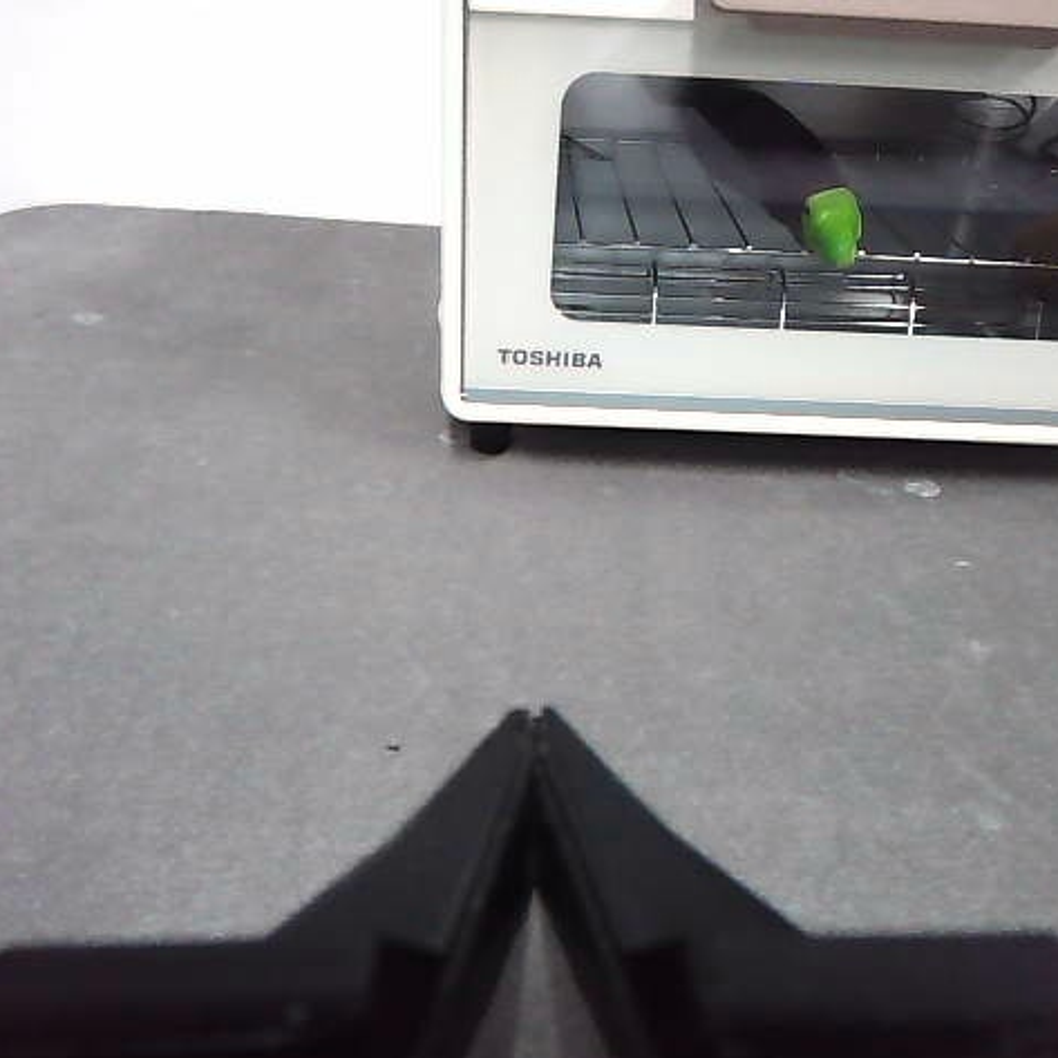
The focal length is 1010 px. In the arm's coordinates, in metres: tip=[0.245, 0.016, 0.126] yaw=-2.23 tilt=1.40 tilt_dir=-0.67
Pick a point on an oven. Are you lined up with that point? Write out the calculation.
Oven: at (806, 372)
Spot straight below the gripper: below the image
Gap right in the image ~ 0.112 m
Gap up in the image ~ 0.295 m
Image right, in the arm's axes = (cos(yaw), sin(yaw)) = (cos(-2.23), sin(-2.23)) = (-0.612, -0.790)
Image up, in the arm's axes = (-sin(yaw), cos(yaw)) = (0.790, -0.612)
Move = gap right * image right + gap up * image up = 0.112 * (-0.612, -0.790) + 0.295 * (0.790, -0.612) = (0.165, -0.269) m
New position = tip + move = (0.245, 0.016) + (0.165, -0.269) = (0.410, -0.253) m
Length of the move = sqrt(0.165**2 + (-0.269)**2) = 0.316 m
Lined up (within 0.02 m)? 0.316 >= 0.02, so no
